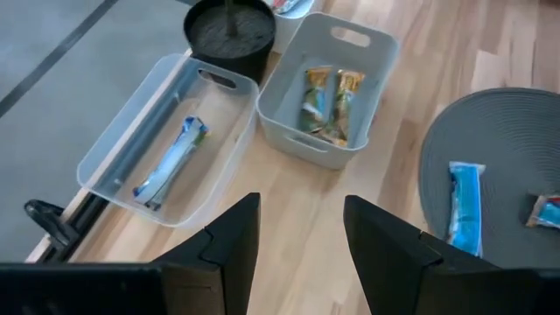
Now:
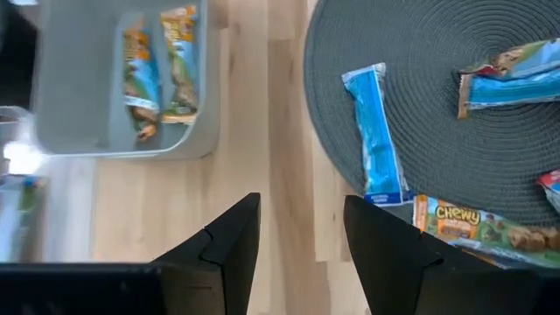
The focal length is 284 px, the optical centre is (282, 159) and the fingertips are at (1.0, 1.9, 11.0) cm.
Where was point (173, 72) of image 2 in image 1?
[338, 107]
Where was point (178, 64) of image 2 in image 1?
[344, 104]
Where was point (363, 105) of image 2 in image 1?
[462, 186]
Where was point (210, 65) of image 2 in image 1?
[365, 114]
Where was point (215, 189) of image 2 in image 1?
[332, 196]
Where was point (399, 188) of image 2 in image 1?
[476, 251]
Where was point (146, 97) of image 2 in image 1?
[316, 113]
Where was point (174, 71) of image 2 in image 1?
[340, 107]
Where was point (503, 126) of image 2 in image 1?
out of view
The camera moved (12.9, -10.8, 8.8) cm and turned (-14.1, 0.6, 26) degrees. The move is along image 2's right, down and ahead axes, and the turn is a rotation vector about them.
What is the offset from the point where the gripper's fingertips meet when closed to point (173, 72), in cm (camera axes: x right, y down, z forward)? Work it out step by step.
In image 1: (338, 107)
Lens distortion: small
Without the rotation = (338, 107) rotated by (14.1, -0.6, -26) degrees = (292, 11)
Disparity in x = 292 − 173 = 119 px
Pixels from centre = 292 − 282 = 10 px
Depth = (focal length × move right − pixels from centre × move ahead) / disparity = (284 × 12.9 − 10 × 8.8) / 119 = (3663.6 − 88) / 119 = 3575.6 / 119 = 30.0 cm
Right of the camera = (x − centre x) × depth / focal length = (173 − 282) × 30.0 / 284 = -11.5 cm
Down from the camera = (y − centre y) × depth / focal length = (72 − 159) × 30.0 / 284 = -9.2 cm
From the fingertips = (right, down, depth) − fingertips = (-11.5, -9.2, 30.0) − (1.0, 1.9, 11.0) = (-12.5, -11.1, 19.0) cm
Between the fingers? no
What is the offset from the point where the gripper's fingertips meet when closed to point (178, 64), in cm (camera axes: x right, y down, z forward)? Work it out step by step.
In image 1: (344, 104)
Lens distortion: small
Without the rotation = (344, 104) rotated by (14.1, -0.6, -26) degrees = (297, 5)
Disparity in x = 297 − 178 = 119 px
Pixels from centre = 297 − 282 = 15 px
Depth = (focal length × move right − pixels from centre × move ahead) / disparity = (284 × 12.9 − 15 × 8.8) / 119 = (3663.6 − 132) / 119 = 3531.6 / 119 = 29.7 cm
Right of the camera = (x − centre x) × depth / focal length = (178 − 282) × 29.7 / 284 = -10.9 cm
Down from the camera = (y − centre y) × depth / focal length = (64 − 159) × 29.7 / 284 = -9.9 cm
From the fingertips = (right, down, depth) − fingertips = (-10.9, -9.9, 29.7) − (1.0, 1.9, 11.0) = (-11.9, -11.8, 18.7) cm
Between the fingers? no
